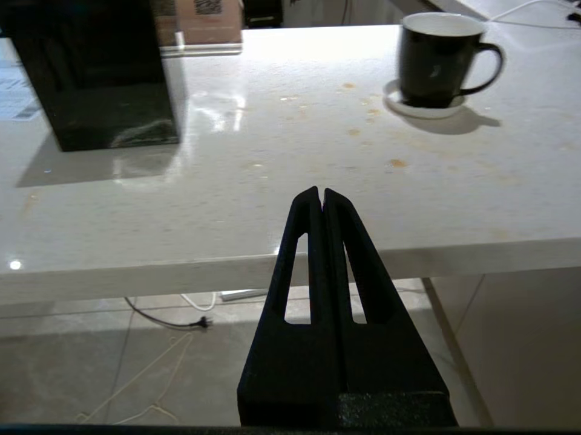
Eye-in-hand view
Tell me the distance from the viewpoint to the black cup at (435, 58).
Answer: 443 millimeters
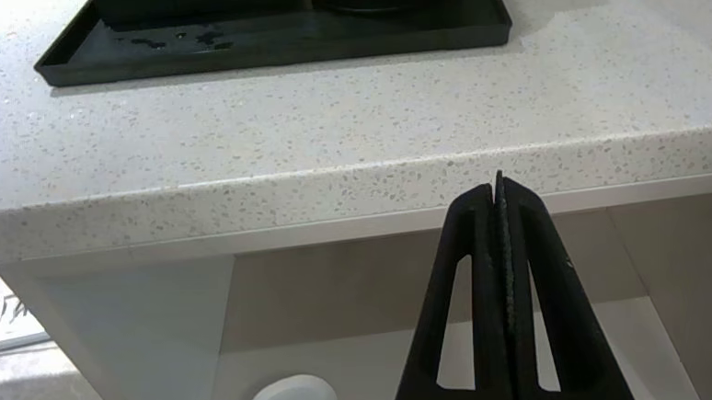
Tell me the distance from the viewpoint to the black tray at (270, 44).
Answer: 466 millimeters
